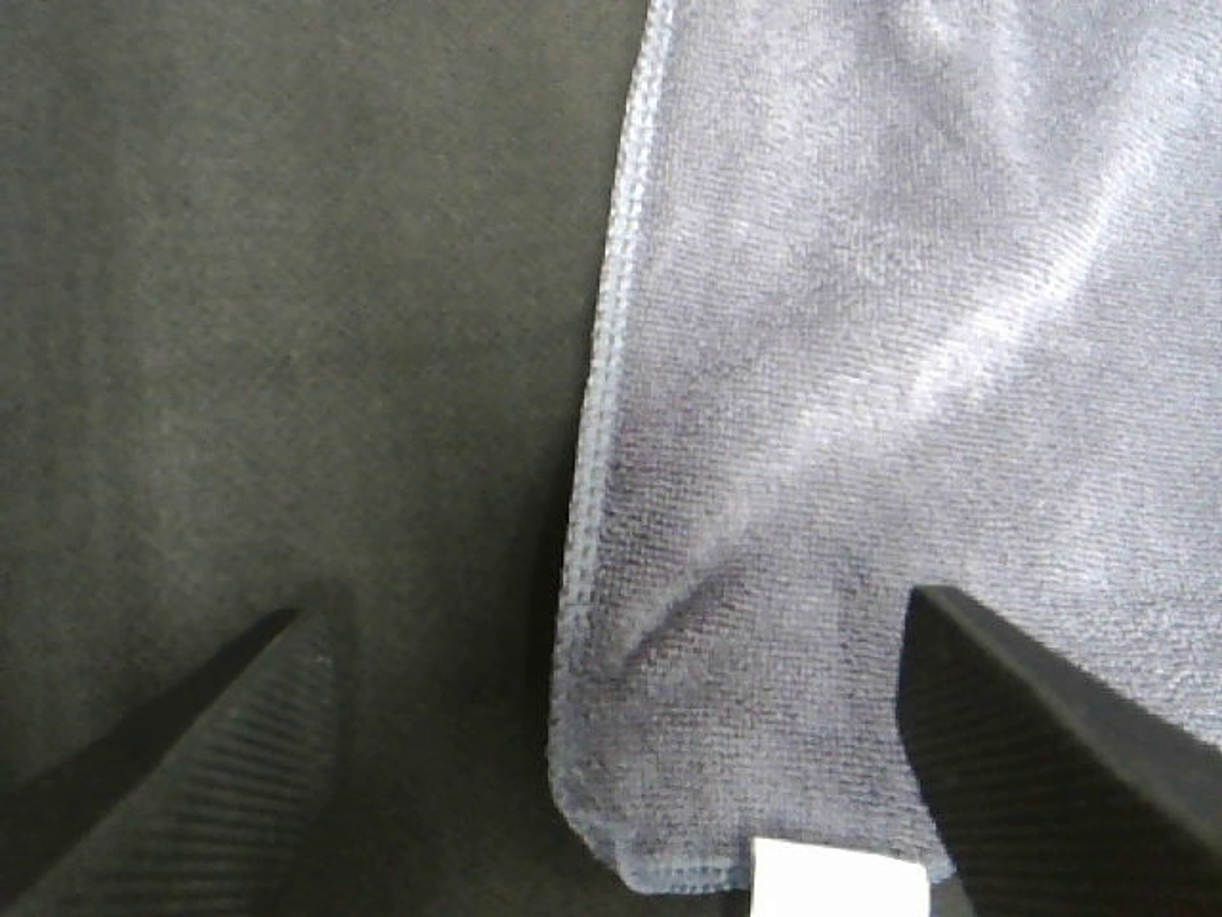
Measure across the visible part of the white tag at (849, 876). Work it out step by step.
Real size ≈ 2.9 cm
Edges: (751, 876), (928, 876)
Size in pixels = 928 - 751 = 177 px
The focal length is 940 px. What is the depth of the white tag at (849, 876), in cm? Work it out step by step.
Depth = focal length × real size / size in pixels = 940 × 2.9 / 177 = 15.4 cm
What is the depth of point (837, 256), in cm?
17.0
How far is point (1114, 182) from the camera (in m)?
0.181
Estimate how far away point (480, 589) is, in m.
0.149
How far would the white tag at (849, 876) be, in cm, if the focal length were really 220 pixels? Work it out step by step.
Depth = focal length × real size / size in pixels = 220 × 2.9 / 177 = 3.6 cm
